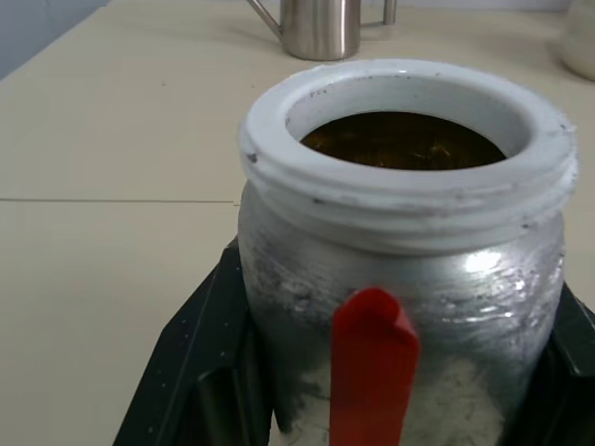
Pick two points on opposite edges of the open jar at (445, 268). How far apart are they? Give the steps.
Physical size ≈ 4.4 cm
Edge pixels: (243, 268), (562, 268)
Apparent size = 562 - 243 = 319 px
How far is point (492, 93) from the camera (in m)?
0.067
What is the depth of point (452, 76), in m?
0.069
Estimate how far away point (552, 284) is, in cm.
5.9
